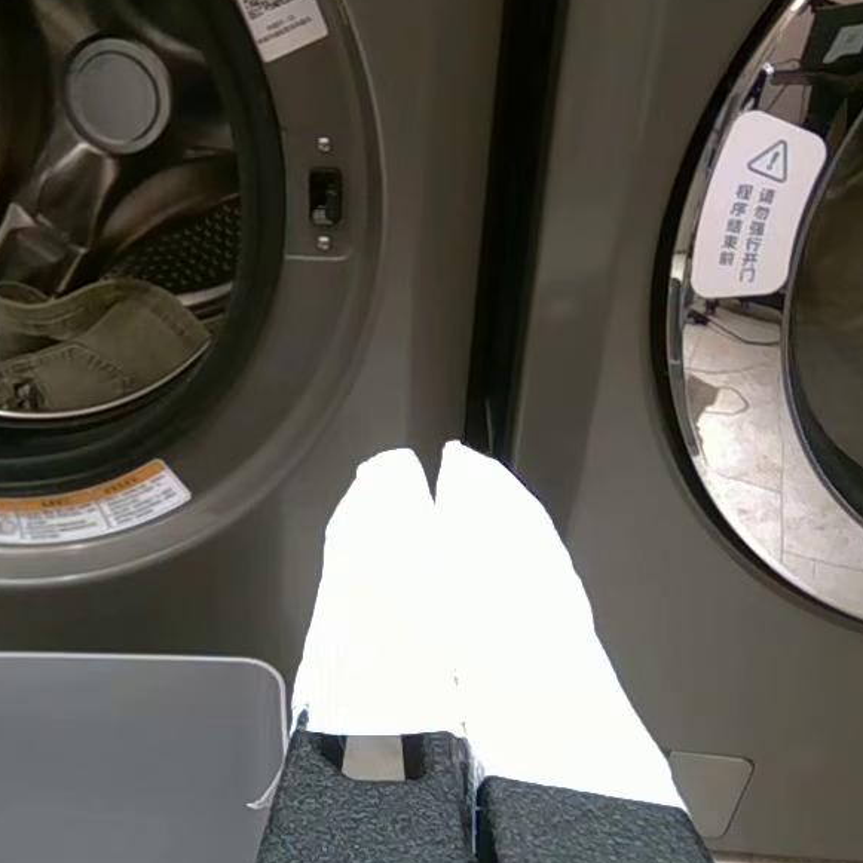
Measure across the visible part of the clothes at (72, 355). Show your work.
Physical span ~ 9.7 cm
Endpoints: (70, 295), (74, 410)
Span in pixels = sqrt((74 - 70)**2 + (410 - 295)**2) = 115 px
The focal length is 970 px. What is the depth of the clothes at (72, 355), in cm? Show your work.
Distance = focal length * physical span / span in pixels = 970 * 9.7 / 115 = 81.8 cm
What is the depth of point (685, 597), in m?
0.712
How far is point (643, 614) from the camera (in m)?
0.726
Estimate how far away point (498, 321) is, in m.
0.652
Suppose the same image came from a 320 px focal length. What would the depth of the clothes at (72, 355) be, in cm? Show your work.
Distance = focal length * physical span / span in pixels = 320 * 9.7 / 115 = 27.0 cm
